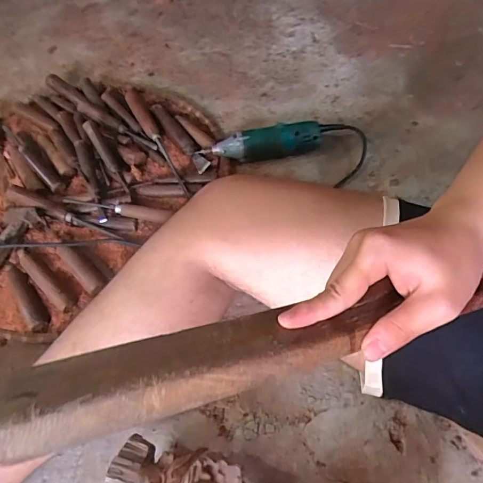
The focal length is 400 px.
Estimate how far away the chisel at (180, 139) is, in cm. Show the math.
Edges: (153, 104), (206, 169)
Real size across the line of sight ≈ 14.8 cm
Size in pixels = sqrt((206 - 153)^2 + (169 - 104)^2) = 84 px
Depth = focal length * real size / size in pixels = 400 * 14.8 / 84 = 70.5 cm
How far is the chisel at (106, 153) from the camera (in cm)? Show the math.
Edges: (86, 120), (130, 195)
Real size across the line of sight ≈ 14.4 cm
Size in pixels = sqrt((130 - 86)^2 + (195 - 120)^2) = 87 px
Depth = focal length * real size / size in pixels = 400 * 14.4 / 87 = 66.2 cm
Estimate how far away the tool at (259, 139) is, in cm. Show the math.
Edges: (198, 153), (321, 131)
Real size across the line of sight ≈ 21.1 cm
Size in pixels = sqrt((321 - 198)^2 + (153 - 131)^2) = 125 px
Depth = focal length * real size / size in pixels = 400 * 21.1 / 125 = 67.5 cm
